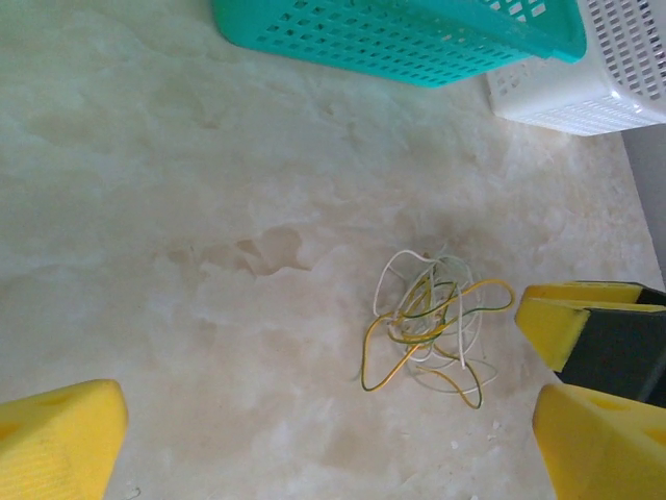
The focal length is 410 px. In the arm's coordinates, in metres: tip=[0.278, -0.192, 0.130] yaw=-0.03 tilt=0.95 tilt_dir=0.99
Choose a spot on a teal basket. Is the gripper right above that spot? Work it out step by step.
Teal basket: at (419, 42)
Where the gripper would land: (178, 393)
Offset right in the picture ~ 0.100 m
Offset up in the picture ~ 0.201 m
Picture right, in the arm's axes = (cos(yaw), sin(yaw)) = (cos(-0.03), sin(-0.03)) = (1.000, -0.030)
Picture up, in the arm's axes = (-sin(yaw), cos(yaw)) = (0.030, 1.000)
Move = offset right * picture right + offset up * picture up = 0.100 * (1.000, -0.030) + 0.201 * (0.030, 1.000) = (0.106, 0.198) m
Target = tip + move = (0.278, -0.192) + (0.106, 0.198) = (0.384, 0.006) m
Length of the move = sqrt(0.106**2 + 0.198**2) = 0.225 m
Lined up (within 0.02 m)? 0.225 >= 0.02, so no
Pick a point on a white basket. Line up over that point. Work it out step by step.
White basket: at (614, 91)
Where the gripper would land: (178, 393)
Offset right in the picture ~ 0.253 m
Offset up in the picture ~ 0.207 m
Picture right, in the arm's axes = (cos(yaw), sin(yaw)) = (cos(-0.03), sin(-0.03)) = (1.000, -0.030)
Picture up, in the arm's axes = (-sin(yaw), cos(yaw)) = (0.030, 1.000)
Move = offset right * picture right + offset up * picture up = 0.253 * (1.000, -0.030) + 0.207 * (0.030, 1.000) = (0.259, 0.199) m
Target = tip + move = (0.278, -0.192) + (0.259, 0.199) = (0.537, 0.007) m
Length of the move = sqrt(0.259**2 + 0.199**2) = 0.327 m
Lined up before moving (within 0.02 m)? 0.327 >= 0.02, so no
